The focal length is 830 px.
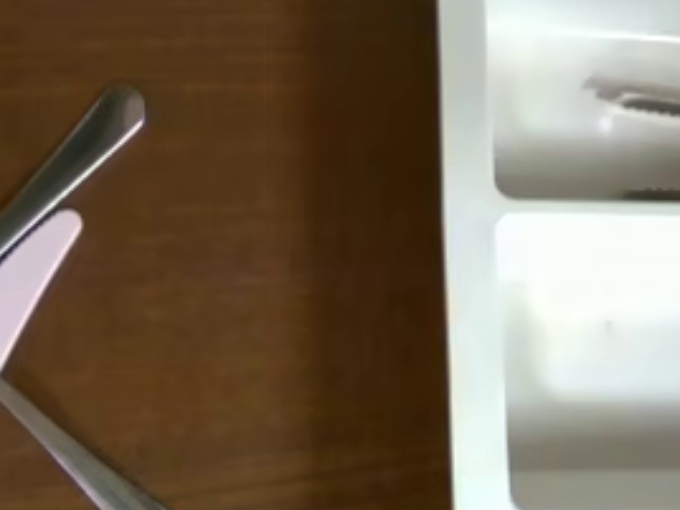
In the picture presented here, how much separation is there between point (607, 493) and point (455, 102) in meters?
0.144

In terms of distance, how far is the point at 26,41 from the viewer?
12.36 inches

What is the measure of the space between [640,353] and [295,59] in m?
0.177

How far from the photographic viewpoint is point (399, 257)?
31.7 cm

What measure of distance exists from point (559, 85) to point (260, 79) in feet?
0.404

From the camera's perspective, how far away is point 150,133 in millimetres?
313

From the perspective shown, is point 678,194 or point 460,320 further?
point 678,194

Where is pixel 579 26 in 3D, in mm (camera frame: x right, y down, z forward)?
(98, -94, 343)

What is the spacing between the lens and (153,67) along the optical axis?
319mm

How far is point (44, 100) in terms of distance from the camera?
310 millimetres

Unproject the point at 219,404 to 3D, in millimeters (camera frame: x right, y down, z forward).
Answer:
(-44, 54, 295)

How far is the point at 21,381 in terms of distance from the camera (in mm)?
286

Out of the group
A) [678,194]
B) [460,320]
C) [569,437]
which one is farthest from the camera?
[678,194]

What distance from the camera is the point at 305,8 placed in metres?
0.334

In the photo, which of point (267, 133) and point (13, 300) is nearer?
point (13, 300)

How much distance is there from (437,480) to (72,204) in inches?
6.63

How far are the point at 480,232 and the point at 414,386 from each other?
70 millimetres

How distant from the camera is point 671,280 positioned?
32.7 cm

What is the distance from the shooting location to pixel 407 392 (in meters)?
0.307

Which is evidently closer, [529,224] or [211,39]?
[529,224]

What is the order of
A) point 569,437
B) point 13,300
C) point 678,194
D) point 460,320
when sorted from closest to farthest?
point 460,320
point 13,300
point 569,437
point 678,194

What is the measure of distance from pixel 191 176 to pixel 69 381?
0.288 ft

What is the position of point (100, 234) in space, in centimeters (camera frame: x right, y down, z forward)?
(-8.9, -0.8, 30.2)
